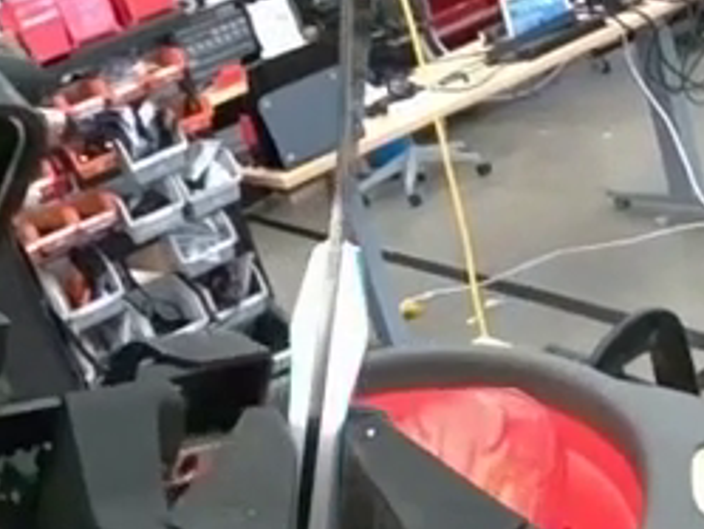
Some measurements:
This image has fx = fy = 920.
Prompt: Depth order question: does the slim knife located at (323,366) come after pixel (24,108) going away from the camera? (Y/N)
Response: N

